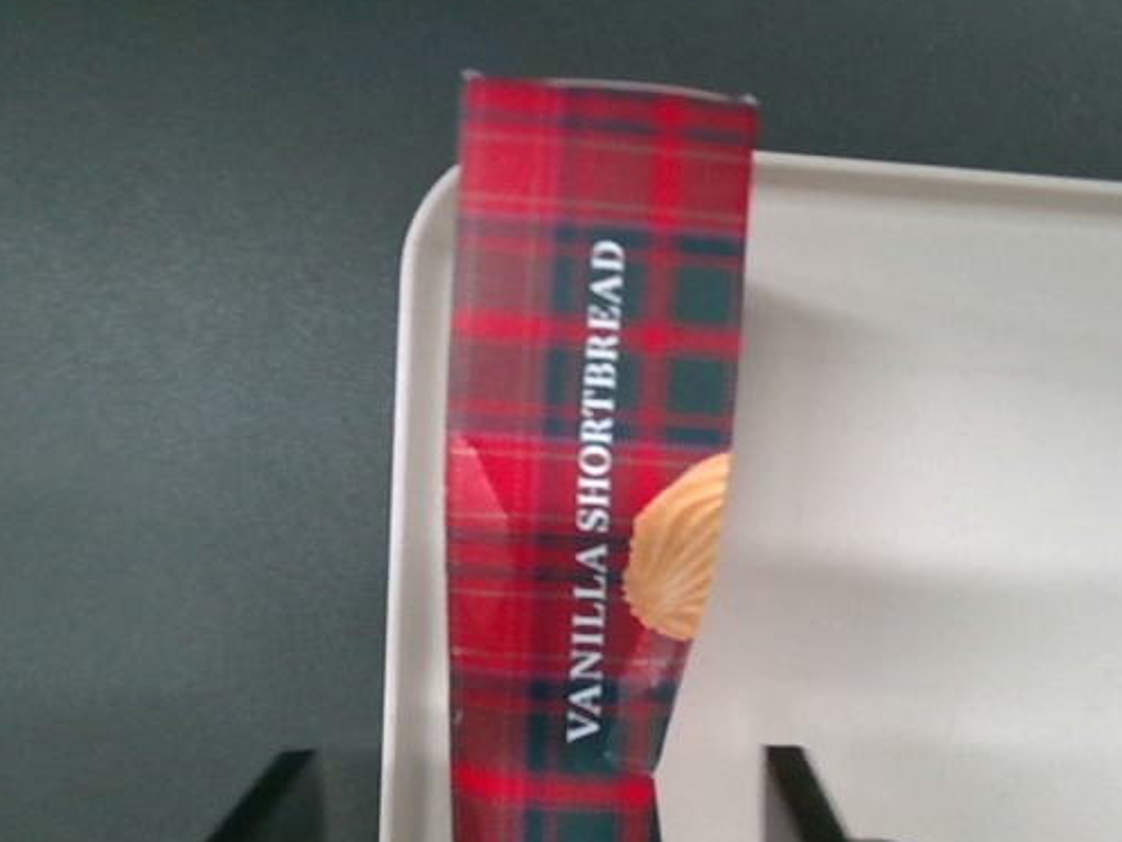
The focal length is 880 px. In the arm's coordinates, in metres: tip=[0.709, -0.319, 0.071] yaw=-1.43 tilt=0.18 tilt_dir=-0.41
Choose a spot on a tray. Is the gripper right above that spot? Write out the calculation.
Tray: pixel (1017, 579)
Where the gripper would land: (535, 764)
Offset right in the picture ≈ 0.131 m
Offset up in the picture ≈ 0.024 m
Picture right, in the arm's axes = (cos(yaw), sin(yaw)) = (cos(-1.43), sin(-1.43)) = (0.140, -0.990)
Picture up, in the arm's axes = (-sin(yaw), cos(yaw)) = (0.990, 0.140)
Move = offset right * picture right + offset up * picture up = 0.131 * (0.140, -0.990) + 0.024 * (0.990, 0.140) = (0.042, -0.126) m
New position = tip + move = (0.709, -0.319) + (0.042, -0.126) = (0.751, -0.445) m
Distance to move = sqrt(0.042^2 + (-0.126)^2) = 0.133 m
Lined up (within 0.02 m)? 0.133 >= 0.02, so no
